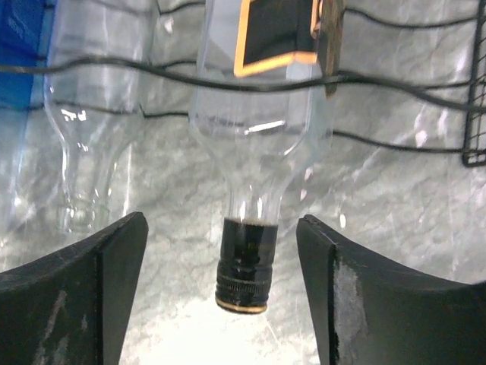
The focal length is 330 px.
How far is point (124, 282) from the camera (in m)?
0.121
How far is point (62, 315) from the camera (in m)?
0.079
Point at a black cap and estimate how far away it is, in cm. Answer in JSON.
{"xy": [247, 251], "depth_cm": 16.5}
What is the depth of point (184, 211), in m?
0.237
